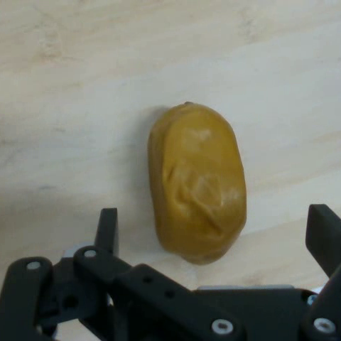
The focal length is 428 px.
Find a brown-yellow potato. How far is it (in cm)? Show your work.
Pixel: (199, 180)
Edges: (186, 102), (208, 263)
Apparent size = sqrt((208 - 186)^2 + (263 - 102)^2) = 162 px
Physical size: about 8.4 cm
Distance = focal length * physical size / apparent size = 428 * 8.4 / 162 = 22.2 cm
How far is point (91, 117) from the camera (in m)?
0.246
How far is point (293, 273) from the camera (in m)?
0.249
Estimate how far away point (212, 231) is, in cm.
20.5
